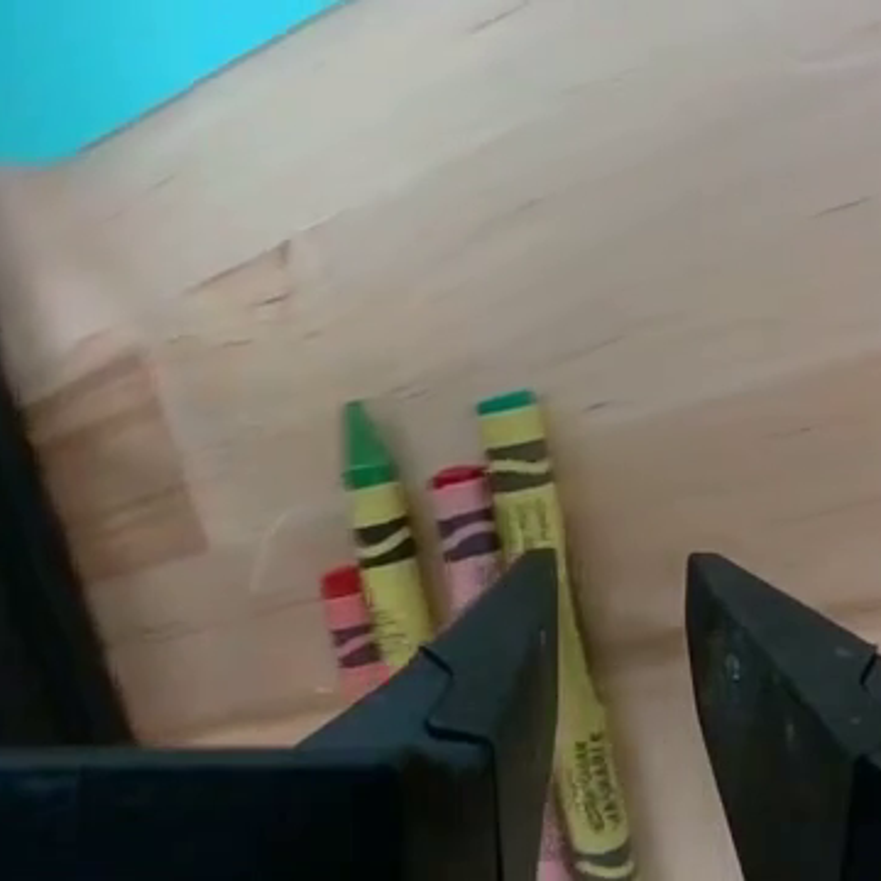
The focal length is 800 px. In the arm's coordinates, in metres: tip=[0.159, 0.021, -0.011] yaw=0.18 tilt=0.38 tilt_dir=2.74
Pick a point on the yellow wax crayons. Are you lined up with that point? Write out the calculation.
Yellow wax crayons: at (524, 483)
Where the gripper would land: (633, 576)
Offset right in the image ≈ -0.015 m
Offset up in the image ≈ 0.013 m
Image right, in the arm's axes = (cos(yaw), sin(yaw)) = (cos(0.18), sin(0.18)) = (0.984, 0.179)
Image up, in the arm's axes = (-sin(yaw), cos(yaw)) = (-0.179, 0.984)
Move = offset right * image right + offset up * image up = -0.015 * (0.984, 0.179) + 0.013 * (-0.179, 0.984) = (-0.017, 0.010) m
New position = tip + move = (0.159, 0.021) + (-0.017, 0.010) = (0.142, 0.031) m
Length of the move = sqrt((-0.017)^2 + 0.010^2) = 0.01972 m
Lined up (within 0.02 m)? 0.01972 < 0.02, so yes
